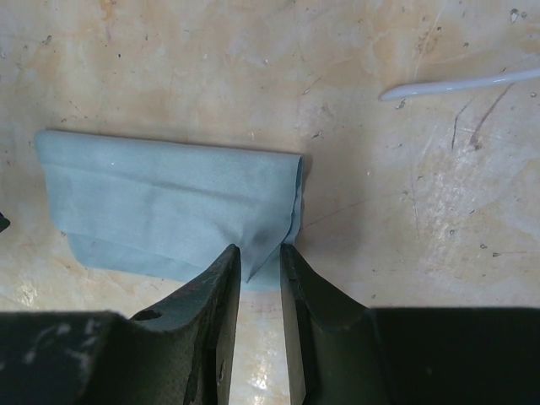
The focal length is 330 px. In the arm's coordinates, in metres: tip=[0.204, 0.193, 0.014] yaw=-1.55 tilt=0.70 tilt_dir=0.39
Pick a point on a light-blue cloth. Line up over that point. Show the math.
Light-blue cloth: pixel (143, 207)
Where the gripper would land: (263, 247)
Error right in the image ≈ -0.064 m
Error up in the image ≈ 0.014 m
Image right, in the arm's axes = (cos(yaw), sin(yaw)) = (cos(-1.55), sin(-1.55)) = (0.021, -1.000)
Image up, in the arm's axes = (-sin(yaw), cos(yaw)) = (1.000, 0.021)
Move = error right × image right + error up × image up = -0.064 × (0.021, -1.000) + 0.014 × (1.000, 0.021) = (0.013, 0.064) m
Goal = tip + move = (0.204, 0.193) + (0.013, 0.064) = (0.217, 0.257) m
Distance to move = √(0.013² + 0.064²) = 0.065 m
Lined up to begin with (within 0.02 m)? 0.065 ≥ 0.02, so no
